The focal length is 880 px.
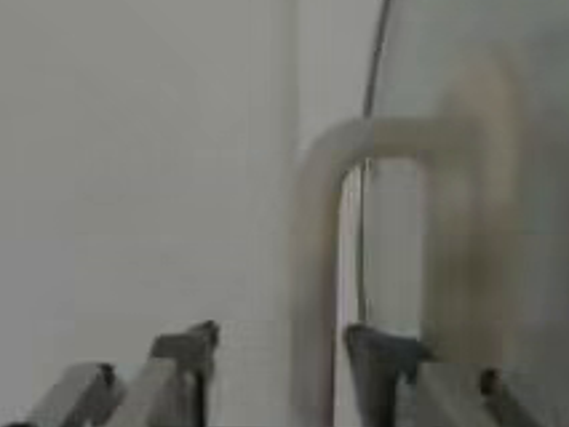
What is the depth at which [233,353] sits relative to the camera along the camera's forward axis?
476mm

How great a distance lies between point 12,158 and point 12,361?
10.4 cm

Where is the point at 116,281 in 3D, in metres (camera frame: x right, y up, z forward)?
(-0.088, -0.035, 0.458)

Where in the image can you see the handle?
(319, 230)

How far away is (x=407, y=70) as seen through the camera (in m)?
0.317

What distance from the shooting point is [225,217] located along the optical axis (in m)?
0.465

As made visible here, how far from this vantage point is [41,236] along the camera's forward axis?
44.7cm

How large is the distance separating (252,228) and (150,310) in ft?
0.224

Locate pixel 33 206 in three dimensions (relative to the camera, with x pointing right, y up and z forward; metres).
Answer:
(-0.128, 0.004, 0.444)

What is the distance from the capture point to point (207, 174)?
460 millimetres

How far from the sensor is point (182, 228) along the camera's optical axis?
461 millimetres

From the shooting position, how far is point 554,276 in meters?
0.259

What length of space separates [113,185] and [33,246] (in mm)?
51

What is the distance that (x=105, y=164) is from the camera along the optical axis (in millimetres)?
449

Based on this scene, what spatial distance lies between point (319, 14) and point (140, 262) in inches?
6.21
